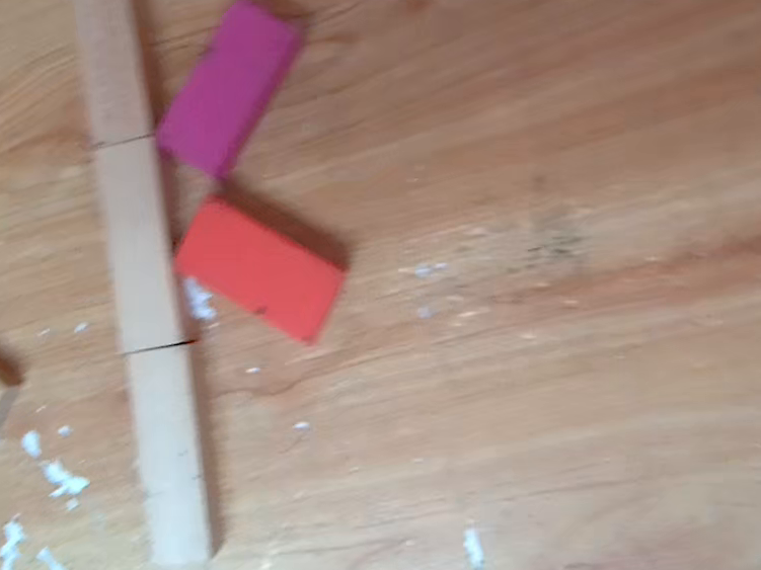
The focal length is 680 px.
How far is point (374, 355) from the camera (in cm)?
26.1
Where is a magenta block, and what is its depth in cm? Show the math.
Pixel: (208, 124)
Endpoints: (186, 162), (270, 14)
Size in pixels = sqrt((270 - 186)^2 + (162 - 14)^2) = 170 px
Actual size: about 6.1 cm
Depth = focal length * actual size / size in pixels = 680 * 6.1 / 170 = 24.4 cm
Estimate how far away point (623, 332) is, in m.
0.244
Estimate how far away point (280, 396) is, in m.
0.267
